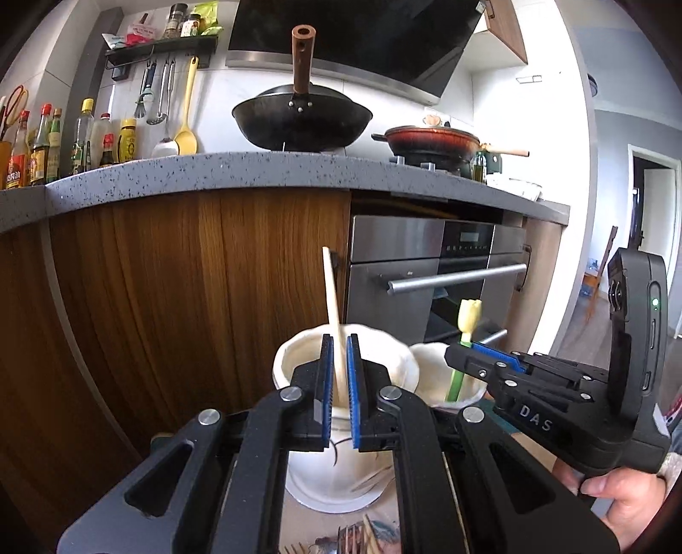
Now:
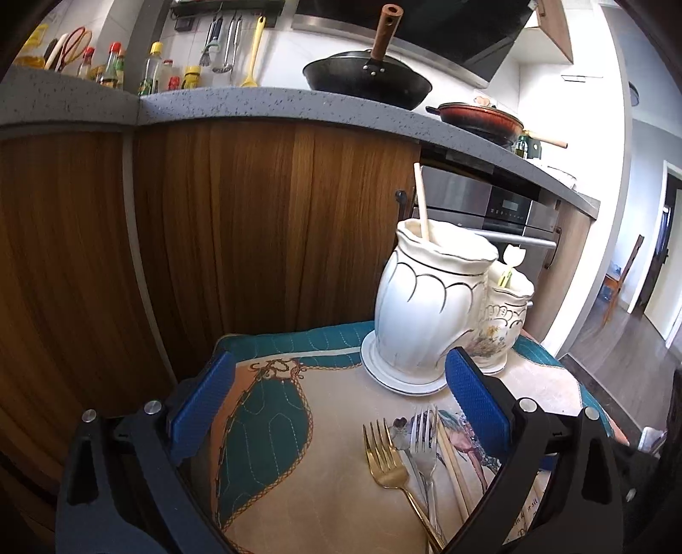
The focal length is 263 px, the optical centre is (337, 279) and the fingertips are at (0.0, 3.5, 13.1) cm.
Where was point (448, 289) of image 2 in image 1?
[337, 445]
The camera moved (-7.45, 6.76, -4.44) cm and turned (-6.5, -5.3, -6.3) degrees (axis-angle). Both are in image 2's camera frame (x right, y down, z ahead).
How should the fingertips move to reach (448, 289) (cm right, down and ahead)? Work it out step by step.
In image 1: (337, 445)
Lens distortion: too large to triangulate
Estimated depth ≈ 17.3 cm
Right of the camera ≈ 7.8 cm
Down from the camera ≈ 0.7 cm
Offset = (right, down, depth) - fingertips = (7.8, 0.7, 17.3) - (0.0, 3.5, 13.1) = (7.8, -2.8, 4.2) cm
Would the fingertips close on that exact spot? no
